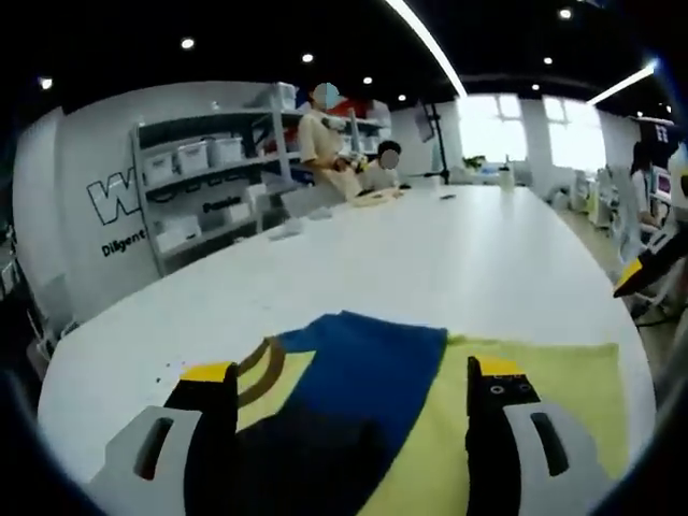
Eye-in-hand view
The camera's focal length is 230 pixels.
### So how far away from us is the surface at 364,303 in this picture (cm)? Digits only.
33.6

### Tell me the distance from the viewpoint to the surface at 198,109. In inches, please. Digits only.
71.6

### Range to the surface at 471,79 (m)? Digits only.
3.612

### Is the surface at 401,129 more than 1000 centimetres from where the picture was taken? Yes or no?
No.

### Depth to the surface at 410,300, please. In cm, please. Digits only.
32.3

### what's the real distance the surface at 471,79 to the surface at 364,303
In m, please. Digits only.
6.164

